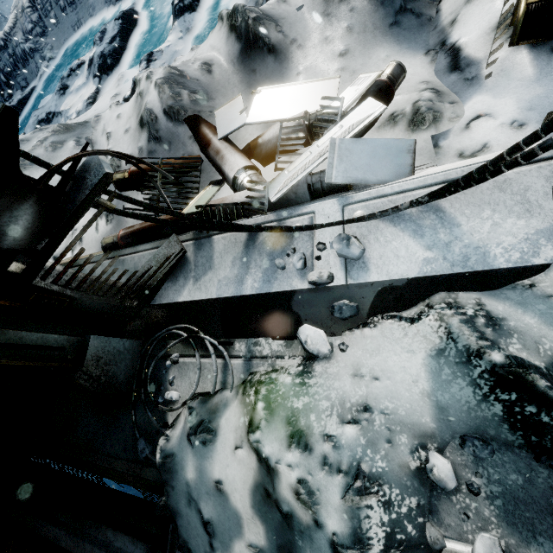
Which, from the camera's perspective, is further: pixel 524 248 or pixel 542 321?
pixel 524 248

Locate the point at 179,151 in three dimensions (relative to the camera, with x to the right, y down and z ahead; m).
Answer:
(-1.10, -1.41, 3.13)

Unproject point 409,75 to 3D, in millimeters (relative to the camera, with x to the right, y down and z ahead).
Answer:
(1112, -1673, 2303)

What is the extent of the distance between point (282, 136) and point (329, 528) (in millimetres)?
2431

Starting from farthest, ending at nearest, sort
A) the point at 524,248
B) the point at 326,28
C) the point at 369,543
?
1. the point at 326,28
2. the point at 524,248
3. the point at 369,543

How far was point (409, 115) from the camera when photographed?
203cm

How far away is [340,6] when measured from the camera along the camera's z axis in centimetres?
287

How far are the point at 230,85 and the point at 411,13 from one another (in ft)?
6.37

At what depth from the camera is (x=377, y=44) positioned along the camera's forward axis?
261 centimetres

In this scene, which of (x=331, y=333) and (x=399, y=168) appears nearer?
(x=331, y=333)

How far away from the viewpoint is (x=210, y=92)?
10.7ft

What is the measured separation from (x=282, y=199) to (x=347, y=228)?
1.89 ft

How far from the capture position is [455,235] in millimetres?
1434

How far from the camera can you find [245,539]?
4.58 feet

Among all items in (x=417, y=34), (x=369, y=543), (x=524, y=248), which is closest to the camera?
(x=369, y=543)

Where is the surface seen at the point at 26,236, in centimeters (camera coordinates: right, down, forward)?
(-134, -22, 149)

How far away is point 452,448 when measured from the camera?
1191 mm

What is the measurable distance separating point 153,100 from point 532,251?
3813mm

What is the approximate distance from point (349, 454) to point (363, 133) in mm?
2002

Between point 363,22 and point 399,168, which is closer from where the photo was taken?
point 399,168

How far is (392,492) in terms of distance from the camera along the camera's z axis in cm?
116

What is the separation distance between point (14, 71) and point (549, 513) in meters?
17.8

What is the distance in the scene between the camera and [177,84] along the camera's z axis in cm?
324
